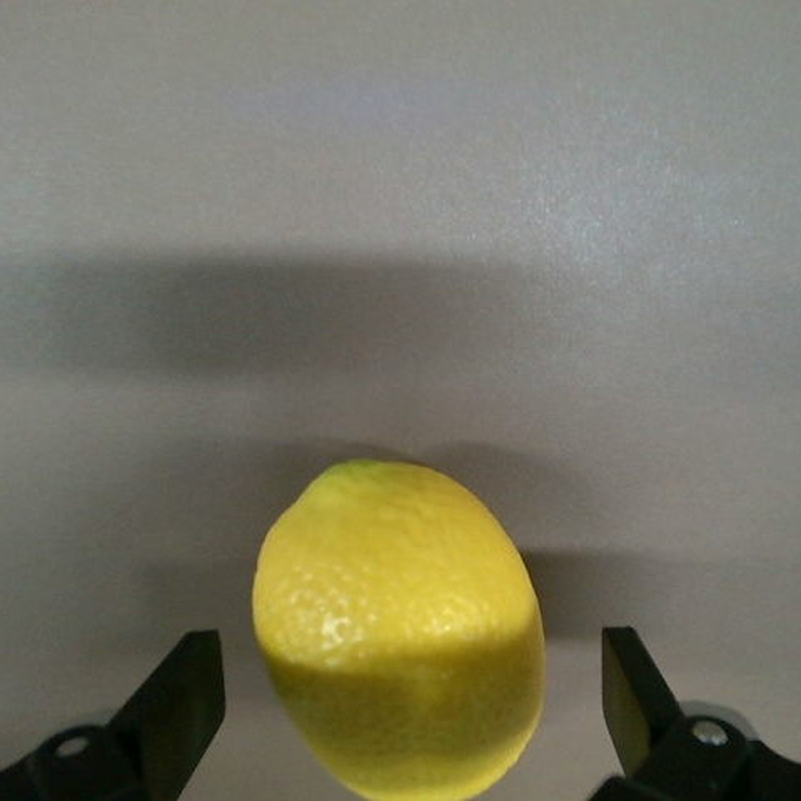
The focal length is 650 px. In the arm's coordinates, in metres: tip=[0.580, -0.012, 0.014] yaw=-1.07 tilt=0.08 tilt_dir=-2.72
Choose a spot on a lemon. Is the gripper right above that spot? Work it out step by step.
Lemon: pixel (399, 628)
Spot straight below the gripper: (413, 638)
Error right in the picture ≈ 0.000 m
Error up in the picture ≈ 0.024 m
Picture right, in the arm's axes = (cos(yaw), sin(yaw)) = (cos(-1.07), sin(-1.07)) = (0.480, -0.877)
Picture up, in the arm's axes = (-sin(yaw), cos(yaw)) = (0.877, 0.480)
Move = error right · picture right + error up · picture up = 0.000 · (0.480, -0.877) + 0.024 · (0.877, 0.480) = (0.021, 0.012) m
New position = tip + move = (0.580, -0.012) + (0.021, 0.012) = (0.601, 0.000) m
Length of the move = √(0.021² + 0.012²) = 0.024 m
Lined up (within 0.02 m)? 0.024 ≥ 0.02, so no
